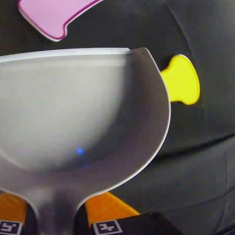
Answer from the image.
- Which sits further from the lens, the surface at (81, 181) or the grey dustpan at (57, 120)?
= grey dustpan at (57, 120)
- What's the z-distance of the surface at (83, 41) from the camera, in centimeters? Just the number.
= 35.5
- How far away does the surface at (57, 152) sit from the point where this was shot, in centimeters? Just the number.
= 13.9
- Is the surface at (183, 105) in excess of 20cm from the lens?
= yes
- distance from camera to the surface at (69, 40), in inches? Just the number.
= 13.8
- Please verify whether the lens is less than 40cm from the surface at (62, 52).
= yes
